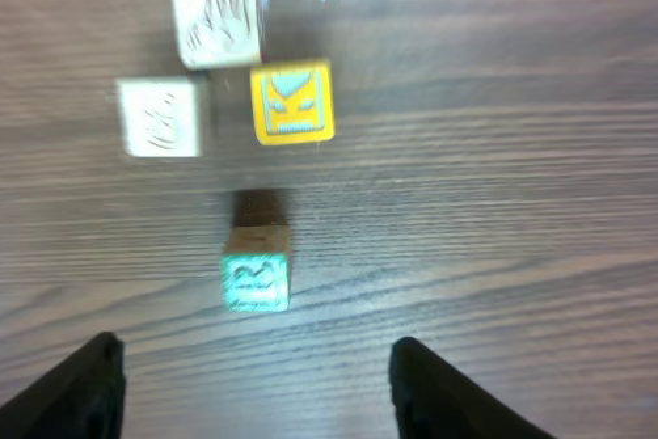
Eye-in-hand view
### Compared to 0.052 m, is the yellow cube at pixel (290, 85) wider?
no

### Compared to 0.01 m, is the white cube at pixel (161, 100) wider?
yes

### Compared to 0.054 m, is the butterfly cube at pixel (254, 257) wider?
no

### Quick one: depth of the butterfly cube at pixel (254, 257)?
0.187 m

